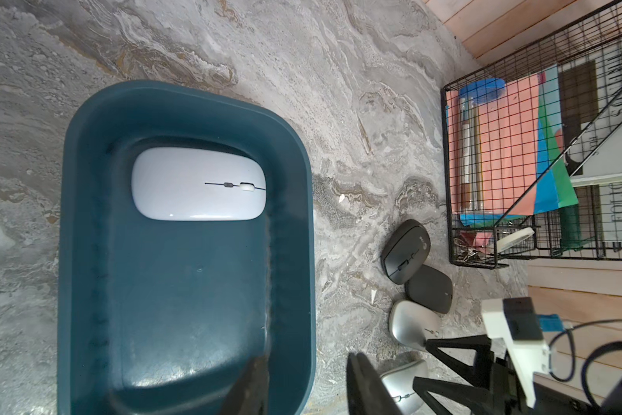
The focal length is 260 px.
Q1. If I flick the white mouse sideways toward whichever left-or-right border of the image is farthest, does it go left or right?
A1. Right.

Q2. Pulling the white mouse toward the side edge of the photo it's closest to: right or left?
A2. Left.

